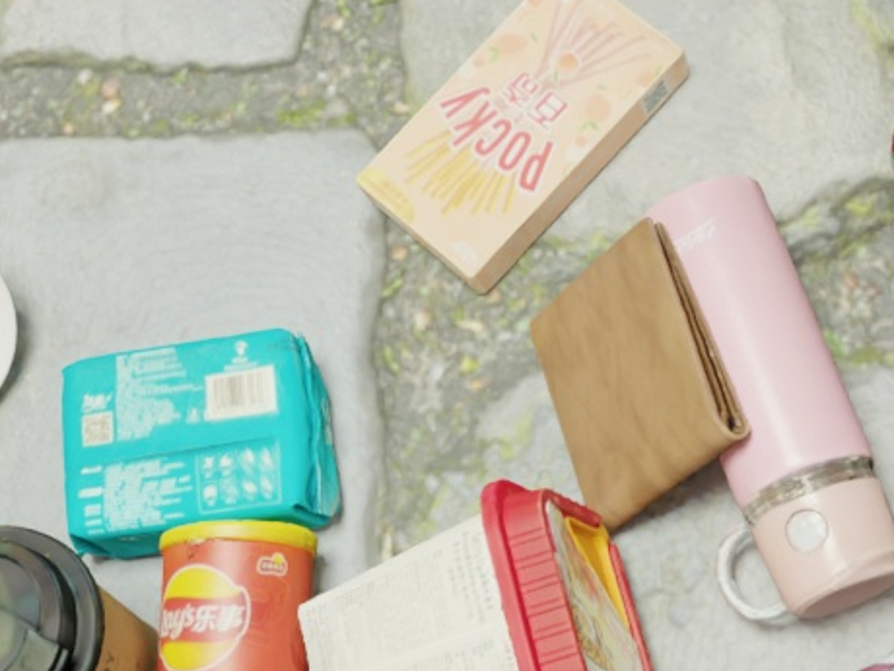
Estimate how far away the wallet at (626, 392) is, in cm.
81.7
